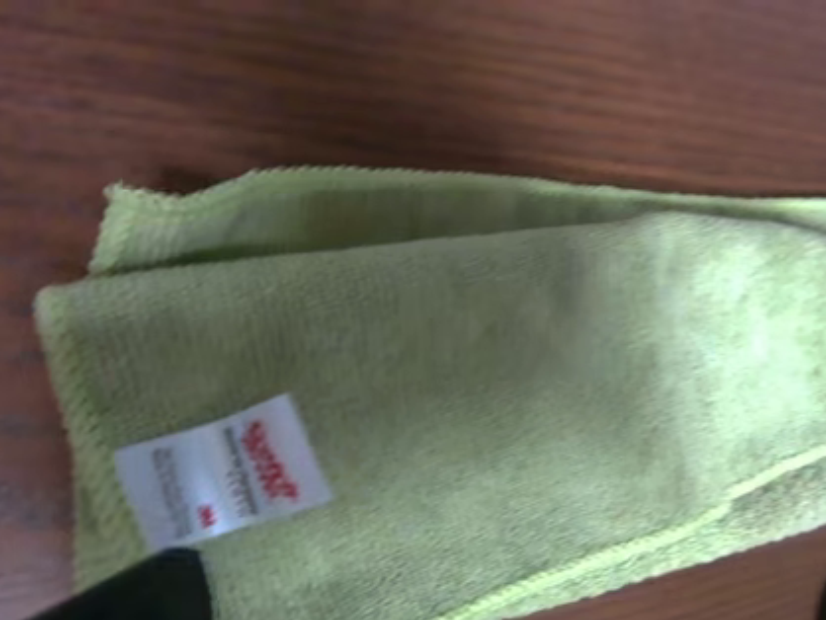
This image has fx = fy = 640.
Operator: Where, left or right, would the cloth at pixel (617, 378) be in a left-right mirrored copy of the picture?
Robot: Left
Operator: Taking min over x of the image's centre point and the white tag at pixel (218, 476), which would be picked, the object or the centre?
Robot: The object
